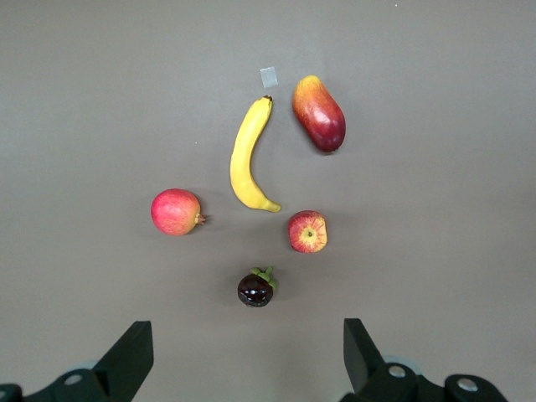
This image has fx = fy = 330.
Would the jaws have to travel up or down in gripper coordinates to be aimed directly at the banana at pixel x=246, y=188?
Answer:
up
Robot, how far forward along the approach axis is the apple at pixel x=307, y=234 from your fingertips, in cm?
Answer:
approximately 34.9 cm
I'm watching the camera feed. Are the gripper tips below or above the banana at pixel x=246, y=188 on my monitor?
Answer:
below
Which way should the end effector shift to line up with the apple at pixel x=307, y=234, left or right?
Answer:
right
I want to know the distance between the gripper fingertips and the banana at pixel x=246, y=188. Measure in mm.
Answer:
approximately 378 mm
